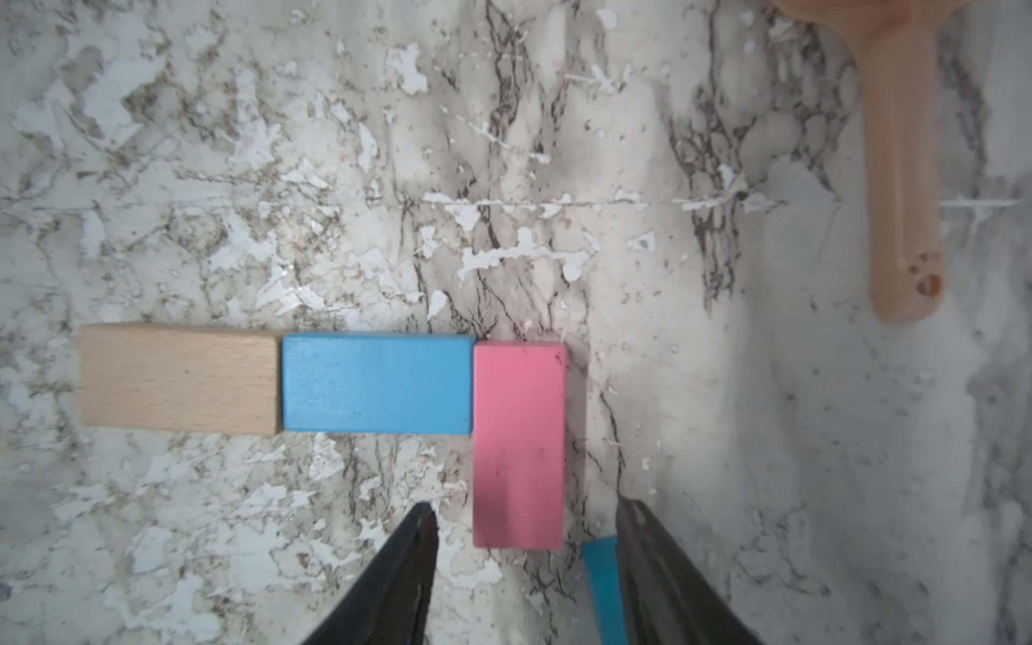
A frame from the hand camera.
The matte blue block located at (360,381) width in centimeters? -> 2.8 cm
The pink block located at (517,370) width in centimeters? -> 2.8 cm
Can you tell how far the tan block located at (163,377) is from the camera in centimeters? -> 10.8 cm
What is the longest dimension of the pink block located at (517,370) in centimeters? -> 6.1 cm
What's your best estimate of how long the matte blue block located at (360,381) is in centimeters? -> 5.8 cm
